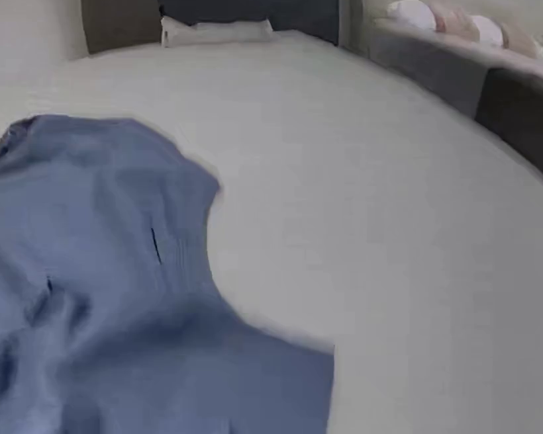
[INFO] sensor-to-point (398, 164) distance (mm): 381
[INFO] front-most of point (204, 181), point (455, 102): point (204, 181)
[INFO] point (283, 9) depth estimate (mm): 2640
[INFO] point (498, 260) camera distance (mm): 269
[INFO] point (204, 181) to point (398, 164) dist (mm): 198
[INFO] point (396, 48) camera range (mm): 2283
